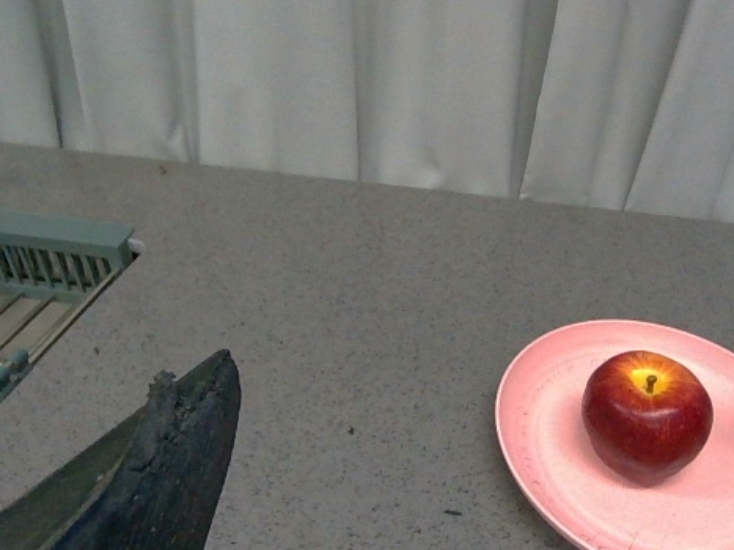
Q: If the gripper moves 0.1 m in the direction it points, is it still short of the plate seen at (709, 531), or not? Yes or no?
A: Yes.
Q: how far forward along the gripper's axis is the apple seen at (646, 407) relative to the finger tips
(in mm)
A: Ignoring sideways offset, the apple seen at (646, 407) is ahead of the fingertips along the approach axis by 210 mm.
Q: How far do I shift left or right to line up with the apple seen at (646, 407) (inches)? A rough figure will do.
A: The left/right displacement of the apple seen at (646, 407) relative to the tool tip is 5 in right.
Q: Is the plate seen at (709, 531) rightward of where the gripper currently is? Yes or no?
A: Yes.
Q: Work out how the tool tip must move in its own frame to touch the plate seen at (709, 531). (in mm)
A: In the end effector's own frame, reaching the plate seen at (709, 531) takes a move of 162 mm right, 280 mm down and 176 mm forward.
